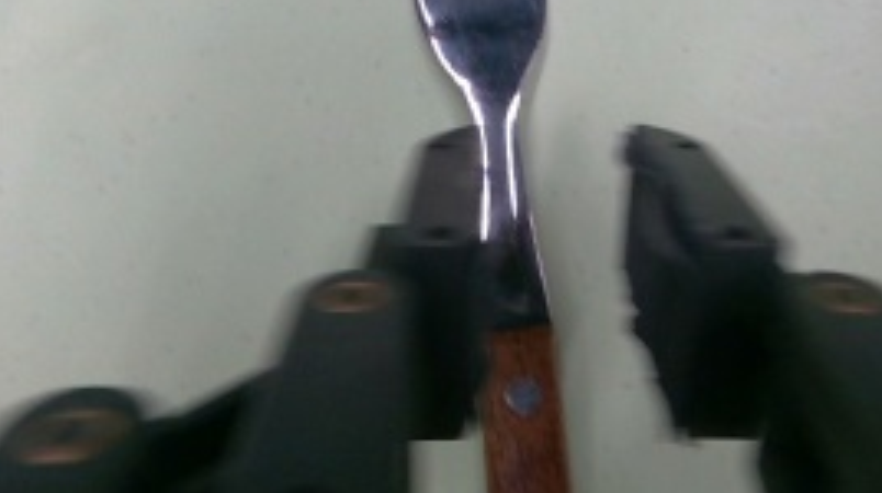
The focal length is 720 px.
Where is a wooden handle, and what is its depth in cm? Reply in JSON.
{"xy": [524, 425], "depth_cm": 10.4}
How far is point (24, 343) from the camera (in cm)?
12.1
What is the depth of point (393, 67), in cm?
13.0
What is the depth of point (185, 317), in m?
0.12
